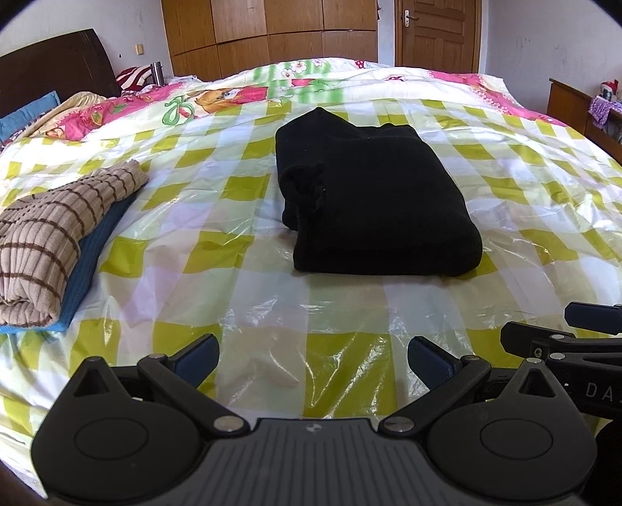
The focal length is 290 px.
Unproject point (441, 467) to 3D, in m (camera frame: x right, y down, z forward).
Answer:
(0.025, 0.039, 0.044)

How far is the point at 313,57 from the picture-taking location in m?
1.755

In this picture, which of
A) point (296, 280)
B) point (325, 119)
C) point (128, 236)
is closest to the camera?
point (296, 280)

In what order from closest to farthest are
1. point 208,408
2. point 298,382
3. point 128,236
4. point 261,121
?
point 208,408 < point 298,382 < point 128,236 < point 261,121

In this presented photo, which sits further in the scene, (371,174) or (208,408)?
(371,174)

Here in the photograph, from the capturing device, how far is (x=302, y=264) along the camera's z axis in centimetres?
22.0

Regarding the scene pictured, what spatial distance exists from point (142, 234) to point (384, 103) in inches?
19.54

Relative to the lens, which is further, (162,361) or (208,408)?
(162,361)

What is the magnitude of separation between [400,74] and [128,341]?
1012mm

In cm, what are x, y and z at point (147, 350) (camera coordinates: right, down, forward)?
(-11.7, 5.6, 17.4)

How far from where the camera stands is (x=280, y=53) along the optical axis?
172.4cm

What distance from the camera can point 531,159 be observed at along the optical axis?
0.351 metres

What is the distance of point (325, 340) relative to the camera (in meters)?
0.182

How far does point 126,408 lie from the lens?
5.6 cm

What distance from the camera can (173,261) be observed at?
0.236 m

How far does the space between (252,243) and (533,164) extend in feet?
1.440

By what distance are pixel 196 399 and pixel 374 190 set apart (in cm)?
19.3

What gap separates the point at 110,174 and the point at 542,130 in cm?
87.5

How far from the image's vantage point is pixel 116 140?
21.15 inches

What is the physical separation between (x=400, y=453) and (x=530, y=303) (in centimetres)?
21.0

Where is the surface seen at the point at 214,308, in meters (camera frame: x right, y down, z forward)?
(-0.070, 0.026, 0.197)

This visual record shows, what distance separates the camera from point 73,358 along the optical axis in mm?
167

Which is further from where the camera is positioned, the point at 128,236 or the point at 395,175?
the point at 128,236
